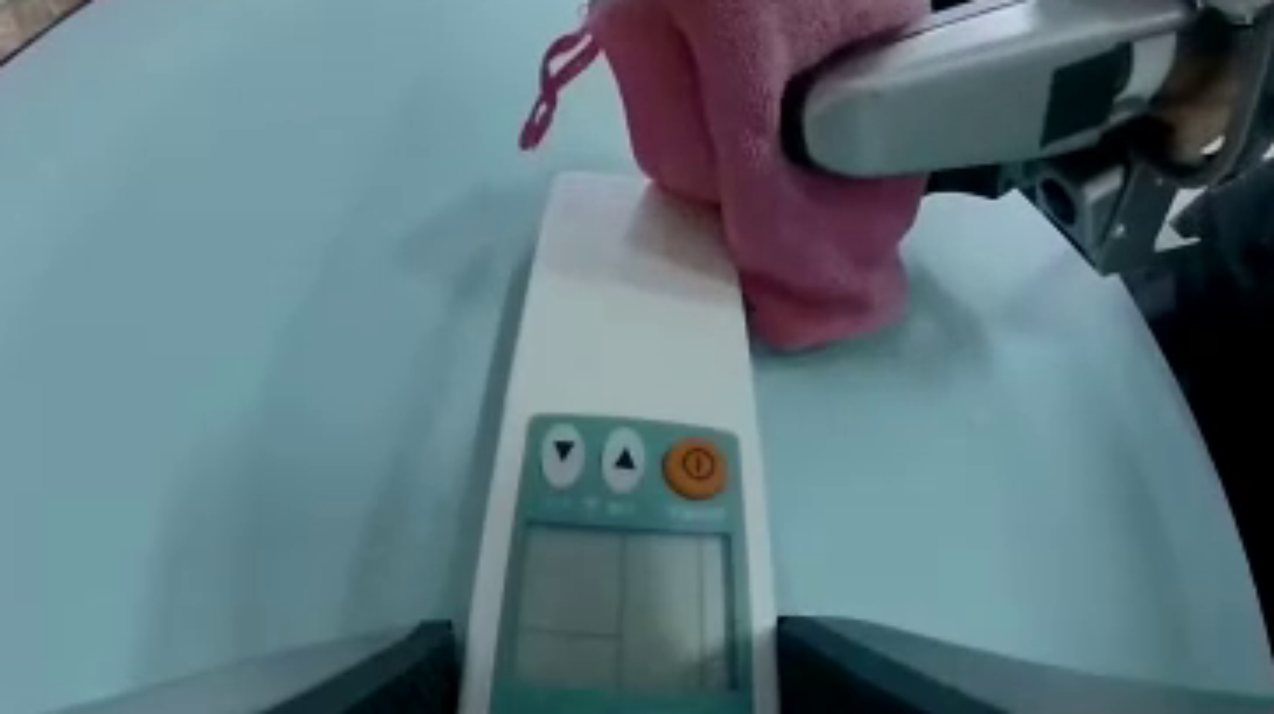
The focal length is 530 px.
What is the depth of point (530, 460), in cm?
10.5
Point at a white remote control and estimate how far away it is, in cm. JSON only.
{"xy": [621, 505], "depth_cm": 10.0}
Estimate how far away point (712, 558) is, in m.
0.096
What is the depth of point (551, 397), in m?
0.115
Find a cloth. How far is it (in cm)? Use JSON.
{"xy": [747, 64], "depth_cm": 9.4}
